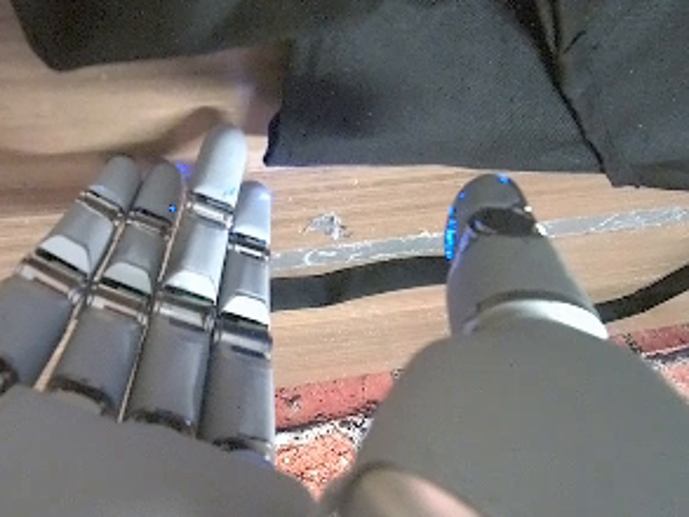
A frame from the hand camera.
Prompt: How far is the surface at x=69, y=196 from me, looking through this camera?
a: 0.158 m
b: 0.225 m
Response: a

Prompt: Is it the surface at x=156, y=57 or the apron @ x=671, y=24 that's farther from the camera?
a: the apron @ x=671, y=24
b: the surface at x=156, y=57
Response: a

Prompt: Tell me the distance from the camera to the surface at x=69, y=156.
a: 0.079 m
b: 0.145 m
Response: b

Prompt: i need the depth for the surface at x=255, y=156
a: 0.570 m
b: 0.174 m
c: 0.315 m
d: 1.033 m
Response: b

